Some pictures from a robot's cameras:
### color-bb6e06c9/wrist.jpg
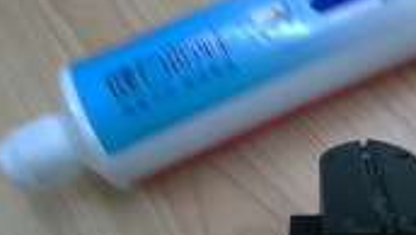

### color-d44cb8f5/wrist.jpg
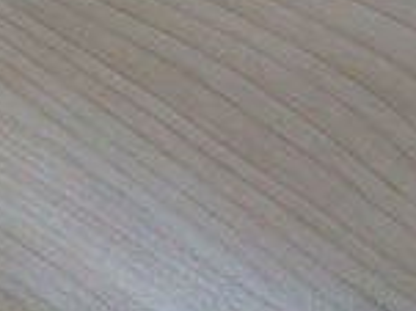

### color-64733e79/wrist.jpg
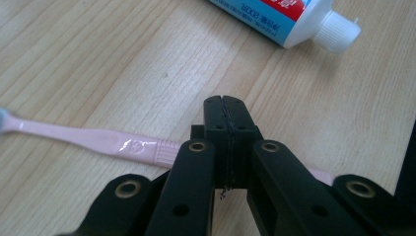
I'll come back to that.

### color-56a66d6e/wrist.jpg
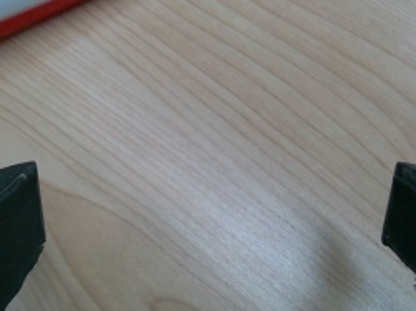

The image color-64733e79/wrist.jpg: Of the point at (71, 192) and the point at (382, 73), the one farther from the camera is the point at (382, 73).
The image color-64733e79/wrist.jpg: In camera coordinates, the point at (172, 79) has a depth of 0.122 metres.
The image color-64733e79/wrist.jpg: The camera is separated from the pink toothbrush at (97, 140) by 0.109 metres.
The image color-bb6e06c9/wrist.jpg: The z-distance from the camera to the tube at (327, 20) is 0.139 metres.
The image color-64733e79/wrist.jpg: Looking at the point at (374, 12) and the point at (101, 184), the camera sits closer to the point at (101, 184).
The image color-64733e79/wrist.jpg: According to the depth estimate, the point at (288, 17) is 0.106 metres from the camera.
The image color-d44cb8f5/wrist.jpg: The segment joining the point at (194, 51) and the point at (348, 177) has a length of 0.051 metres.
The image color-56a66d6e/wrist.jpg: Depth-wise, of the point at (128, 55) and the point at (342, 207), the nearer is the point at (342, 207).
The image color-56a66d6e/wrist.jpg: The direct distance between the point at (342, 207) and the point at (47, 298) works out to 0.098 metres.
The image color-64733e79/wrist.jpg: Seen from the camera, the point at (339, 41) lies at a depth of 0.109 metres.
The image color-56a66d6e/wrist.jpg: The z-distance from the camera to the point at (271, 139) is 0.133 metres.
